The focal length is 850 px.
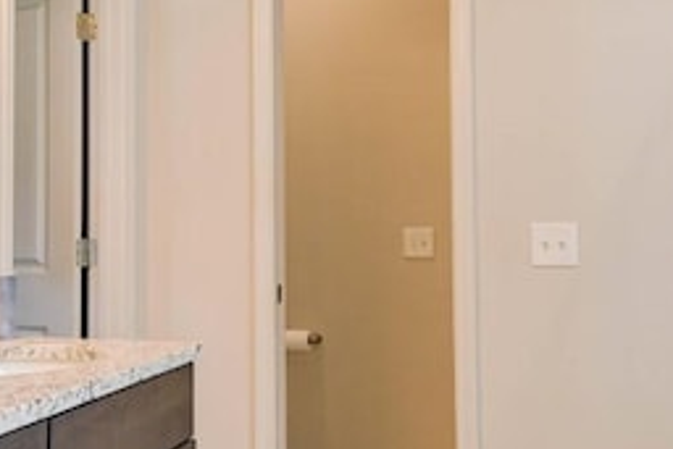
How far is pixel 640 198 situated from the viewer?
2.39 m

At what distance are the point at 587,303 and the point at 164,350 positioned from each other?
1.26m

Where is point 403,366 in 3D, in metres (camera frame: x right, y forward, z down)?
(0.26, 3.51, 0.57)

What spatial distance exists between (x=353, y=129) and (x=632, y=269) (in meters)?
1.45

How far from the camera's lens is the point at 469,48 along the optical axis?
2459mm

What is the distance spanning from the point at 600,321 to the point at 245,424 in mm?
1071

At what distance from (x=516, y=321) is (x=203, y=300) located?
36.7 inches

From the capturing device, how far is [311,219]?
3.59 meters

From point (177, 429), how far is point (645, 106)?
1.53 metres

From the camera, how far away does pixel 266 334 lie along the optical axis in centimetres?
257

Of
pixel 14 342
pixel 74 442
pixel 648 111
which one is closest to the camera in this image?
pixel 74 442

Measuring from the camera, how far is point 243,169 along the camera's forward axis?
2.60 meters

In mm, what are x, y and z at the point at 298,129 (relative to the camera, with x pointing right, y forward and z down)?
(-173, 3594, -405)

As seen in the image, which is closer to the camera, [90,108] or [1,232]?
[1,232]

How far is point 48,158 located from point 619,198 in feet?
5.44

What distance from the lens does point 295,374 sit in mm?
3650

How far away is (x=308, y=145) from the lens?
11.8ft

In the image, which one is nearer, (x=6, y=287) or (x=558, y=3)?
(x=6, y=287)

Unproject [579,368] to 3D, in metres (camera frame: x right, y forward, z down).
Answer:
(0.65, 2.42, 0.39)

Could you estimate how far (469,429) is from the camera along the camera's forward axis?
2.45 m

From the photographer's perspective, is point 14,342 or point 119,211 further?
point 119,211

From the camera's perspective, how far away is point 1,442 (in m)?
1.09

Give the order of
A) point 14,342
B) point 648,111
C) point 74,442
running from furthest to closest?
point 648,111
point 14,342
point 74,442
